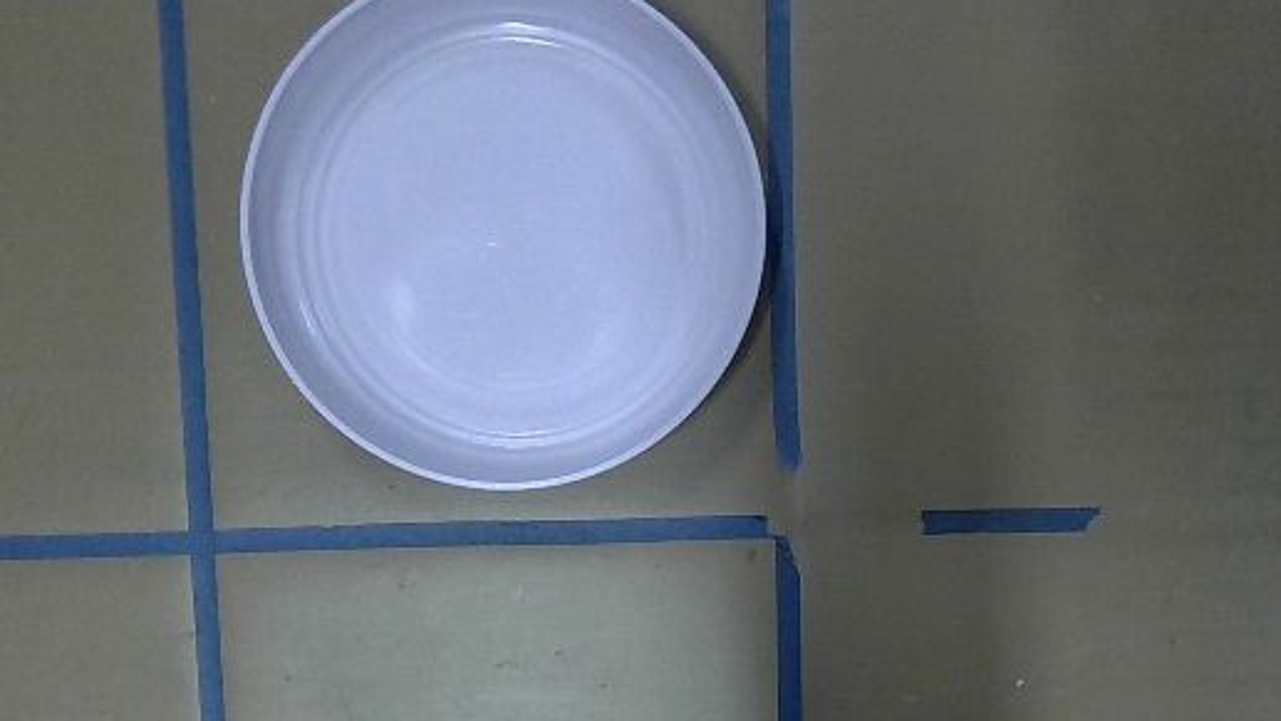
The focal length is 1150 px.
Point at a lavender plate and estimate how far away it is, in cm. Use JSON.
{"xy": [506, 224], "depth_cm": 46.2}
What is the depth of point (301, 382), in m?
0.446
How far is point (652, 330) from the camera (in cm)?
46.5
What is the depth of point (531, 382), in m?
0.467
